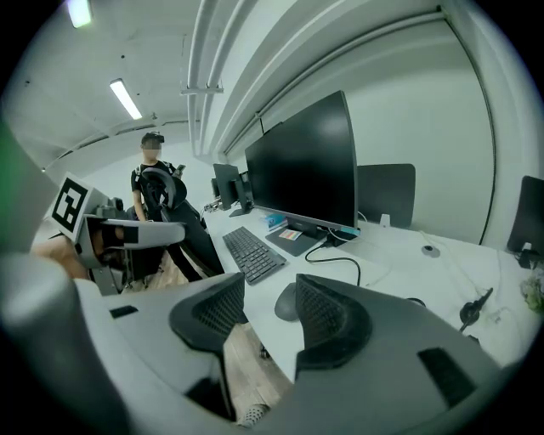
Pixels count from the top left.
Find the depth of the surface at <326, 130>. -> Depth: 9.9 inches.
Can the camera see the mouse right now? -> Yes.
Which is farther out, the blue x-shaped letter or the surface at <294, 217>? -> I'd need a view that shows the blue x-shaped letter, and this one doesn't.
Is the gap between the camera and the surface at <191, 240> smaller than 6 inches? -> No.
